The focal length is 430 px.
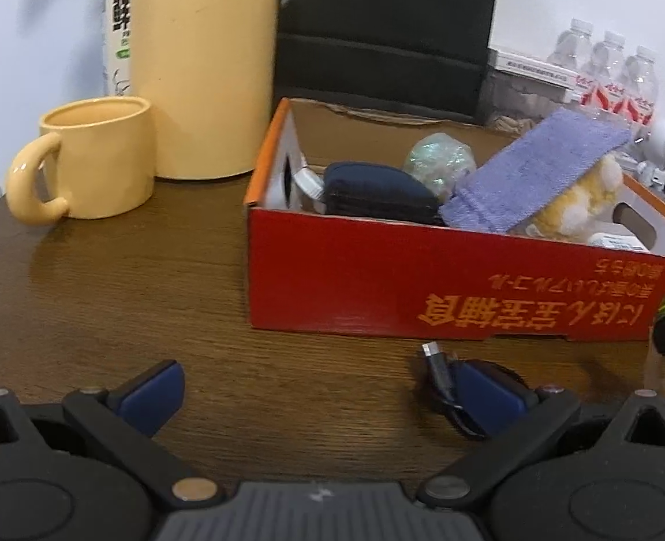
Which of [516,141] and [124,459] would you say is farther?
[516,141]

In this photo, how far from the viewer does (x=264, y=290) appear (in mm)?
203

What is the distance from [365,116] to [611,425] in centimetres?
34.4

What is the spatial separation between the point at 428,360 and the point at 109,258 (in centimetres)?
20.6

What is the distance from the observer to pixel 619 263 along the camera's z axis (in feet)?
0.647

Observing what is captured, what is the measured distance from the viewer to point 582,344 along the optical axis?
23.3cm

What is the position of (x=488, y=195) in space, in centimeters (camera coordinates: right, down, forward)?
(11.0, -5.2, 28.7)

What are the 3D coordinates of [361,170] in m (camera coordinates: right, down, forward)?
(0.019, -0.066, 0.279)

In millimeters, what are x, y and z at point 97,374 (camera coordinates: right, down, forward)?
(-111, 50, 179)

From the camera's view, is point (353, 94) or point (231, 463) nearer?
point (231, 463)

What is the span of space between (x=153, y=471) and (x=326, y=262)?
0.452ft

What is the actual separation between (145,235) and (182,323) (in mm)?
99

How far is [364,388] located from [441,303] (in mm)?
56

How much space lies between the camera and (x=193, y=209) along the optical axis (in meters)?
0.320

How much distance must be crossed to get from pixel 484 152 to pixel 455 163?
0.079 metres

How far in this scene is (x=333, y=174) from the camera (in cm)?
26.8

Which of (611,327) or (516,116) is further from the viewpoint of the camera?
(516,116)

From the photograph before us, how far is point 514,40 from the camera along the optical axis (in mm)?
502

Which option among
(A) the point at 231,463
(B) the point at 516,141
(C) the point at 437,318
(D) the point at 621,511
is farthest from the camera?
(B) the point at 516,141

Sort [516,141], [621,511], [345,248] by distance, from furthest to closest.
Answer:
[516,141] → [345,248] → [621,511]

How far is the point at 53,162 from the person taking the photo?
259 millimetres

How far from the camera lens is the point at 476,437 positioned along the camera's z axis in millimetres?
172

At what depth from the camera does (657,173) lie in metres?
0.531
